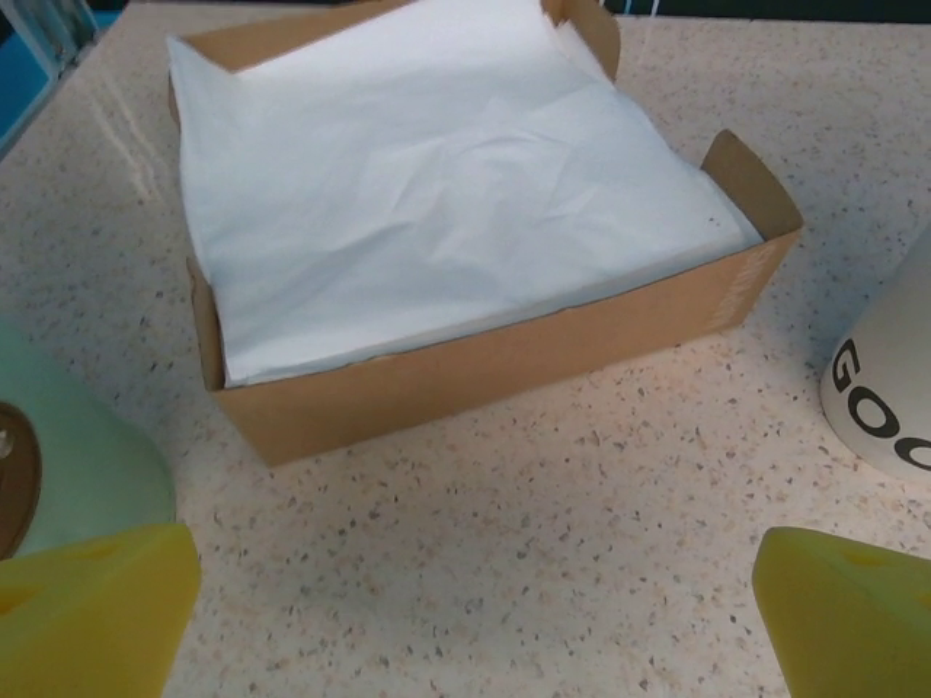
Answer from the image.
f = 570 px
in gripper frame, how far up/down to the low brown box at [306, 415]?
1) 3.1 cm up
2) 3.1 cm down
2)
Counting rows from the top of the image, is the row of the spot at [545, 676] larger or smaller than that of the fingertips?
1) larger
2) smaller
1)
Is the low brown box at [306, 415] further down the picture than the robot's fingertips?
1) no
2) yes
1)
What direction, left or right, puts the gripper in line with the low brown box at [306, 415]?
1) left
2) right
1)
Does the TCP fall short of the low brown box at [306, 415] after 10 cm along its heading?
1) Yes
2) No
2)
